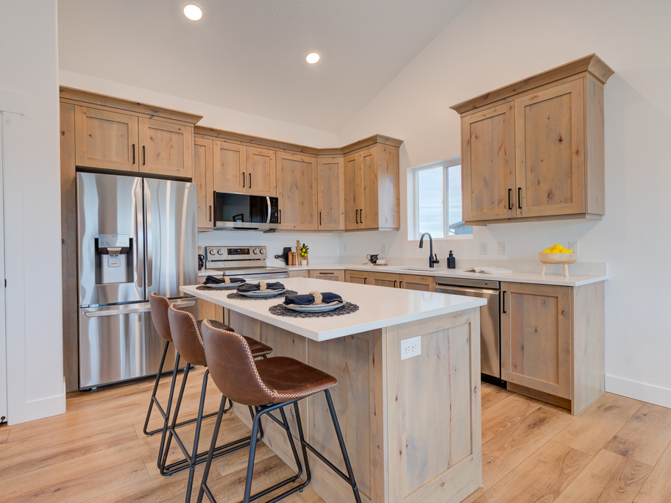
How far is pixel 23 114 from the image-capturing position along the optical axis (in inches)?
98.9

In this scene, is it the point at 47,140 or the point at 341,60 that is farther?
the point at 341,60

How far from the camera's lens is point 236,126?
4559 mm

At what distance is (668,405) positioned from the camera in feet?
8.00

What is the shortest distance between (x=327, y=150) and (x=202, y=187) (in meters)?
1.73

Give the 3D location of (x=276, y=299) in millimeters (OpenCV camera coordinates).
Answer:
(-301, 246, 1848)

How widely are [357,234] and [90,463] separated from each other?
3.80 m

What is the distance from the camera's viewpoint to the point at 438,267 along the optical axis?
3.99 metres

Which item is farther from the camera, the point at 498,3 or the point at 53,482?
the point at 498,3

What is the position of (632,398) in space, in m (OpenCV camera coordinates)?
(2.19, 1.09, 2.60)

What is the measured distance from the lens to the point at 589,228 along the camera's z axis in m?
2.82

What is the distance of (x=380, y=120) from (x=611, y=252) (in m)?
3.10

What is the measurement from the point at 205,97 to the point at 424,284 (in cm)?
327

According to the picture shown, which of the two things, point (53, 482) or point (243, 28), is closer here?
point (53, 482)

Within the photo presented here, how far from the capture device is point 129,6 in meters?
3.07

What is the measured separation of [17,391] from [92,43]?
9.66ft

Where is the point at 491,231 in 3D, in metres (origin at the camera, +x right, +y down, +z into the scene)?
(1.53, -0.20, 3.49)

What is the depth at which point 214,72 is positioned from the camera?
3940mm

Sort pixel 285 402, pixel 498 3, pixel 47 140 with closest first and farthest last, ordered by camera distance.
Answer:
pixel 285 402 < pixel 47 140 < pixel 498 3

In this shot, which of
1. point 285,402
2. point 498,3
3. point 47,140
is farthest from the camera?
point 498,3

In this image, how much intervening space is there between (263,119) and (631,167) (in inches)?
156

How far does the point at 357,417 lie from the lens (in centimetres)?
147

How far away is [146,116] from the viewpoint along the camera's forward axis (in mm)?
3346
